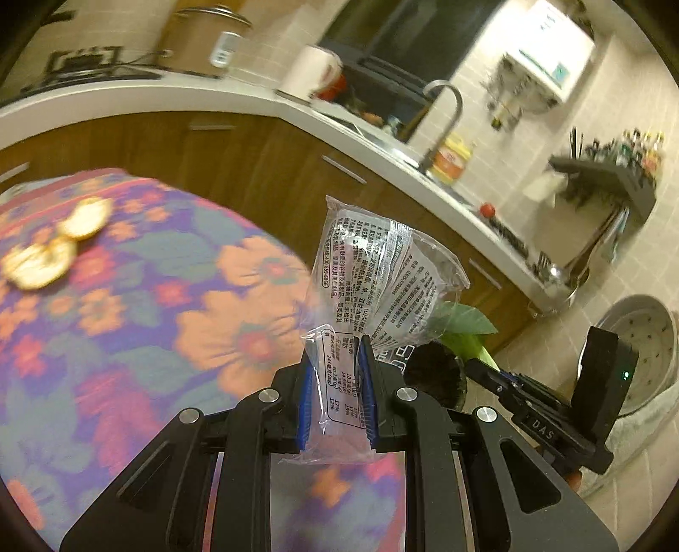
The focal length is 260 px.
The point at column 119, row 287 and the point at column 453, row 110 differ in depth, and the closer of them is the point at column 119, row 287.
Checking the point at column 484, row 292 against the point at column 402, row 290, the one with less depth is the point at column 402, row 290.
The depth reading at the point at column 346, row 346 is 4.2 inches.
